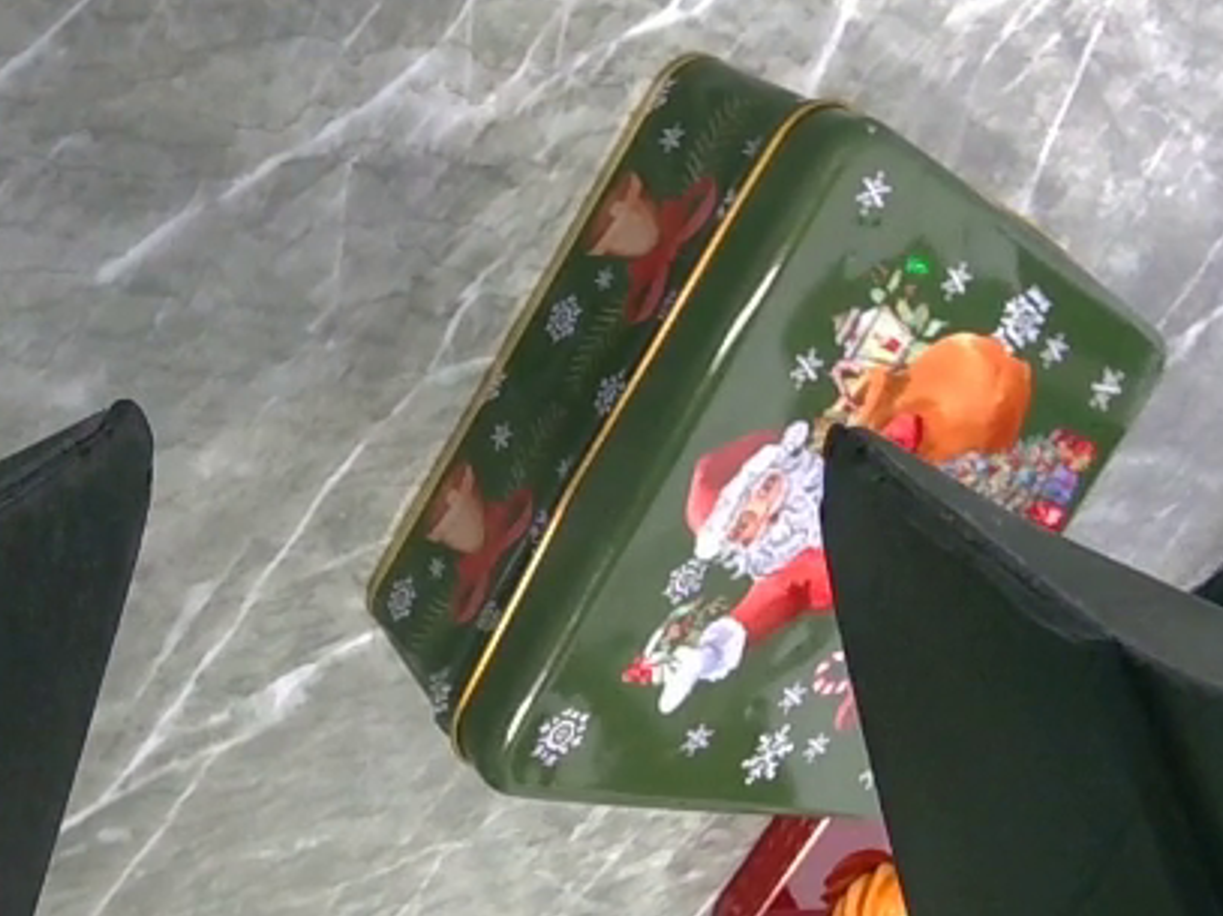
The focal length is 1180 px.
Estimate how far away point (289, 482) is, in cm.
27.8
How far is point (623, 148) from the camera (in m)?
0.283
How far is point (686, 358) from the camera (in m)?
0.246
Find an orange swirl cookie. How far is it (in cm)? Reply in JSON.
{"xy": [869, 914], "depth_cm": 52.4}
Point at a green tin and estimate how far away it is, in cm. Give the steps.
Location: (602, 599)
Opposite edges: (545, 794), (945, 172)
Apparent size = sqrt((945 - 545)**2 + (794 - 172)**2) = 740 px
True size ~ 16.5 cm
Distance from the camera = focal length * true size / apparent size = 1180 * 16.5 / 740 = 26.3 cm
